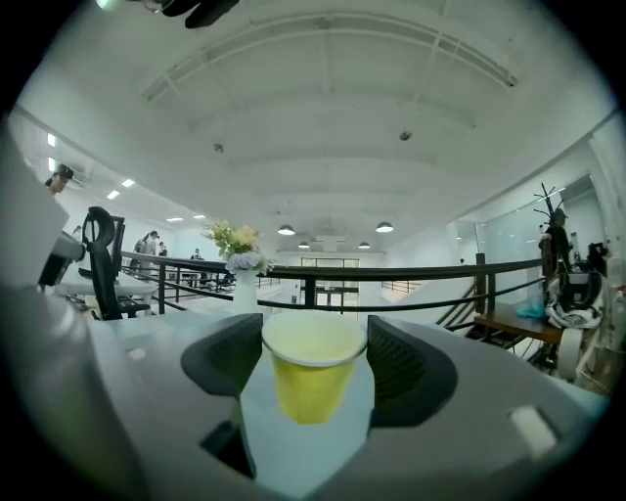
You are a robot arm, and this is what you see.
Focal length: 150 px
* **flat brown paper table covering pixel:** Can't see any flat brown paper table covering
* **measured depth of point (213, 228) (m):** 0.43
* **distance between point (317, 182) and point (297, 256) (m):** 4.05
